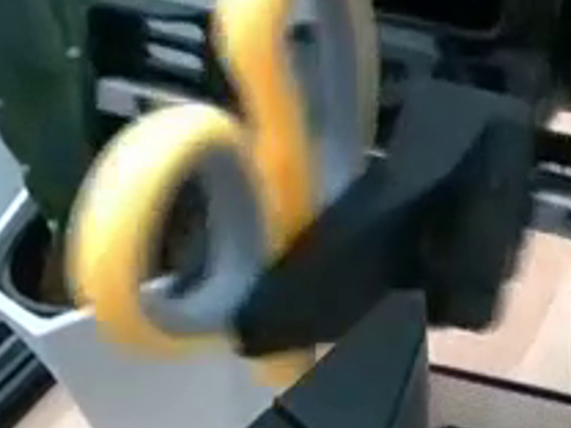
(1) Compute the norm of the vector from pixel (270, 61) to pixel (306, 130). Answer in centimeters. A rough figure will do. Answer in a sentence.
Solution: In the real scene, pixel (270, 61) and pixel (306, 130) are separated by 2 cm, point to point.
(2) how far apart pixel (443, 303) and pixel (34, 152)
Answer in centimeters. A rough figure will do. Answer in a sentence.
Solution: In the real scene, pixel (443, 303) and pixel (34, 152) are separated by 21 cm, point to point.
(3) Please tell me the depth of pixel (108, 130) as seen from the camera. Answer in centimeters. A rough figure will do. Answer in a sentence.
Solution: The photo places pixel (108, 130) at a depth of 27 cm.
